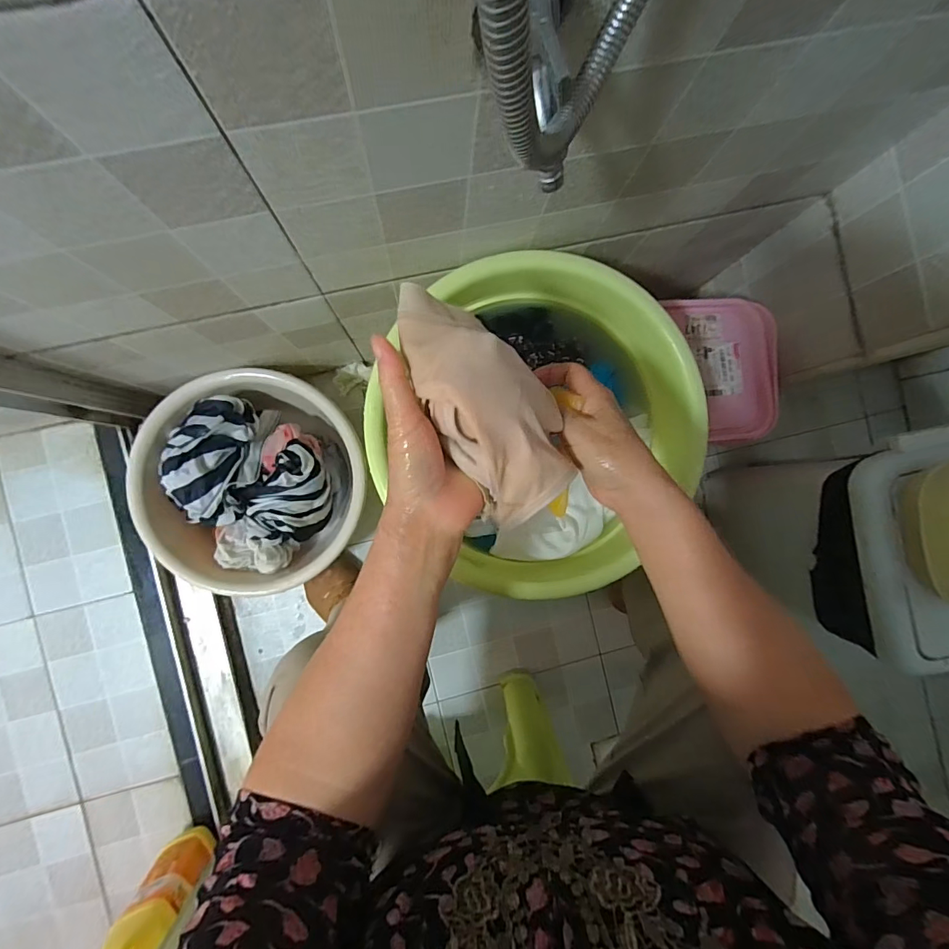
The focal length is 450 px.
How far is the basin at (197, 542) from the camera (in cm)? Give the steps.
Edges: (125, 481), (367, 481)
Physical size ≈ 36.4 cm
Apparent size = 367 − 125 = 242 px
Distance = focal length × physical size / apparent size = 450 × 36.4 / 242 = 67.7 cm
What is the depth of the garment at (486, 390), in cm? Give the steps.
Edges: (404, 283), (544, 508)
Physical size ≈ 17.7 cm
Apparent size = √((544 − 404)² + (508 − 283)²) = 265 px
Distance = focal length × physical size / apparent size = 450 × 17.7 / 265 = 30.1 cm
